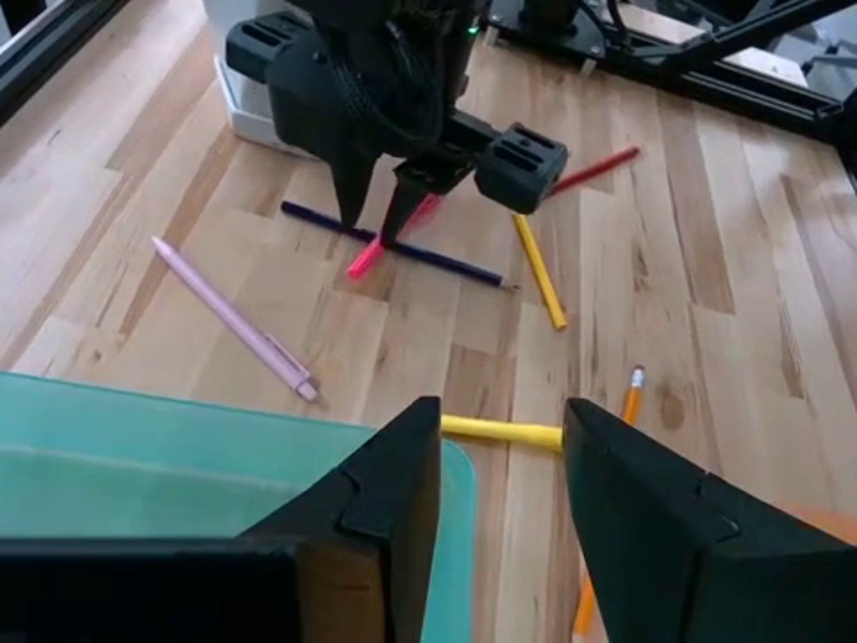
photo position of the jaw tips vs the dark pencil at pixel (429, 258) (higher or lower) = lower
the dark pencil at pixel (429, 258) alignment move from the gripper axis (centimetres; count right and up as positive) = -3.2, -3.7
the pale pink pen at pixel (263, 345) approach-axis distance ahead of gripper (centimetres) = 21.2
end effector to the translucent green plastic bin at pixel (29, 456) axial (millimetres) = 136
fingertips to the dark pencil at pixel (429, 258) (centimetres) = 30.1
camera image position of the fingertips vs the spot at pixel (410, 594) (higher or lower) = higher
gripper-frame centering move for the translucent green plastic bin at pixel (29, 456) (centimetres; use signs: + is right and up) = -21.4, -9.5
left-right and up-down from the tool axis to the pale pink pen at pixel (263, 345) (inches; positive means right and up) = -4.9, -2.7
